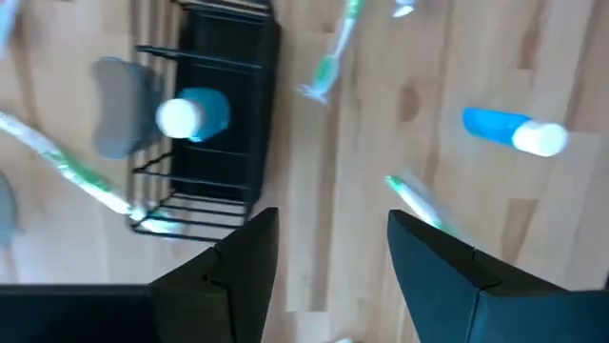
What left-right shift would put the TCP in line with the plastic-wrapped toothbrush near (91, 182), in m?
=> 0.205 metres left
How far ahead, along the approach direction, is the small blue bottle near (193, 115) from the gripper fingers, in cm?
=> 8.0 centimetres
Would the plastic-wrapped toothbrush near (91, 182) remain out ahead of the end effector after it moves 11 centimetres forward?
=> yes
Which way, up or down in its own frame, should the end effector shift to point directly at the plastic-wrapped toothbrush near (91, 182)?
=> down
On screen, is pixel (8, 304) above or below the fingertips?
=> below
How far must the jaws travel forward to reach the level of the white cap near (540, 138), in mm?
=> 105 millimetres
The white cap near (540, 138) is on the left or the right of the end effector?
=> right
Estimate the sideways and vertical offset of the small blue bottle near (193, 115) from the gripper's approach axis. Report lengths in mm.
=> 75 millimetres left and 27 millimetres up
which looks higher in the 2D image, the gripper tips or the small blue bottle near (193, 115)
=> the small blue bottle near (193, 115)
